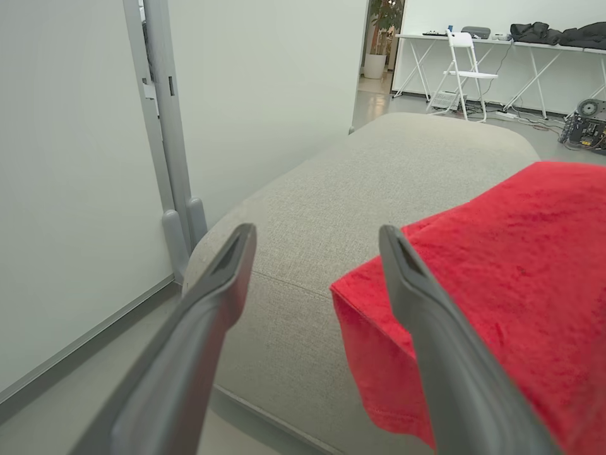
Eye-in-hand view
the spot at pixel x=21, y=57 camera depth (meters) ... 0.374
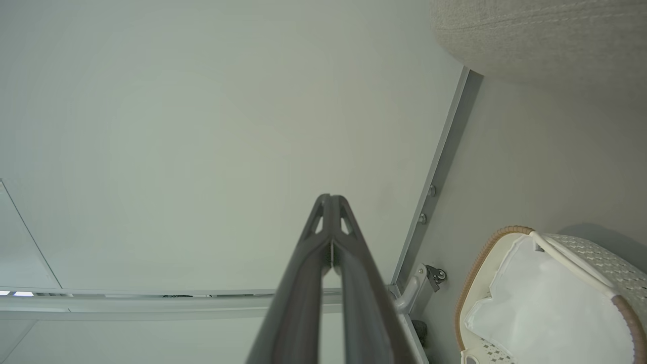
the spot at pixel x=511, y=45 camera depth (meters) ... 0.207
